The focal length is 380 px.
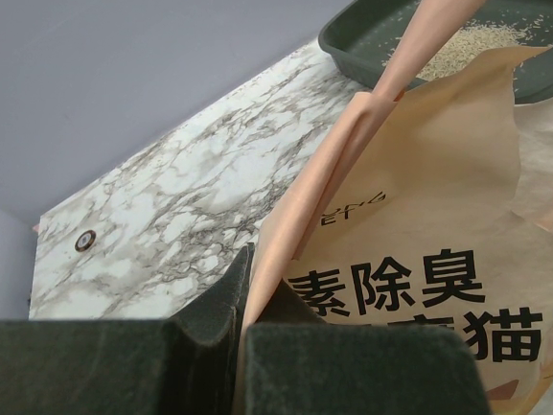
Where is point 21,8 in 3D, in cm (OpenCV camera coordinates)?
(-36.6, -28.6, 53.1)

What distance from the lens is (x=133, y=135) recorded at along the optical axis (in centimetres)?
71.0

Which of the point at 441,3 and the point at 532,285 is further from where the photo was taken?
the point at 532,285

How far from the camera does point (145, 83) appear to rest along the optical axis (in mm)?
660

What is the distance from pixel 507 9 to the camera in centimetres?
52.8

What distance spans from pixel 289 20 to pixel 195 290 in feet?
1.699

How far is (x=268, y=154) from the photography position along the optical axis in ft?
1.818

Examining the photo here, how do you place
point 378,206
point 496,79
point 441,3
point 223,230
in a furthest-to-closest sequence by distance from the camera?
point 223,230 > point 378,206 > point 496,79 > point 441,3

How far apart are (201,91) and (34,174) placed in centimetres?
34.6

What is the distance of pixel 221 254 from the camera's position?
18.62 inches

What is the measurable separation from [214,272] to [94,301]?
193 millimetres

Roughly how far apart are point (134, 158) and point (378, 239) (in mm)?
650

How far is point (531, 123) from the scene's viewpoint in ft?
0.559

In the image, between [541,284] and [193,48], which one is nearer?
[541,284]

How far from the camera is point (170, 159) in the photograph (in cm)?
65.8

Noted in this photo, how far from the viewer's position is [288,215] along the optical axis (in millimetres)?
95

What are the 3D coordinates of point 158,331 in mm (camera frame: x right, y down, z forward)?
(-11, 12, 35)

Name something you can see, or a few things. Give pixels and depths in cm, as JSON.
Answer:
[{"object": "bag", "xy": [414, 233], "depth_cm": 14.9}]
